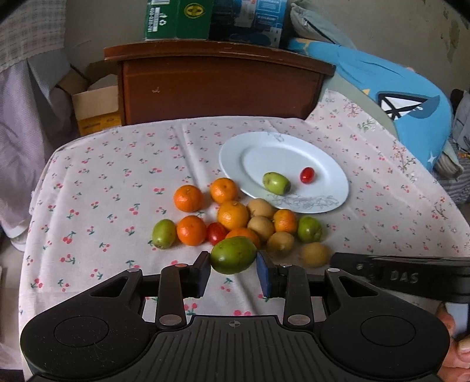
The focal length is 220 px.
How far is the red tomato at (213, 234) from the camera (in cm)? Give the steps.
True span ~ 2.1 cm
Endpoints: (208, 241), (222, 225)
Span in the image = sqrt((222 - 208)**2 + (241 - 225)**2) = 21 px
Depth = focal length * true span / span in the image = 220 * 2.1 / 21 = 22.0 cm
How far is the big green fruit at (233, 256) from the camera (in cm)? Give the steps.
True span ~ 2.5 cm
Endpoints: (224, 239), (242, 271)
Span in the image = sqrt((242 - 224)**2 + (271 - 239)**2) = 37 px
Depth = focal length * true span / span in the image = 220 * 2.5 / 37 = 14.9 cm
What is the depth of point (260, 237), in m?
0.21
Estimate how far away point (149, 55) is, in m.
0.29
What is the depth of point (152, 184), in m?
0.27
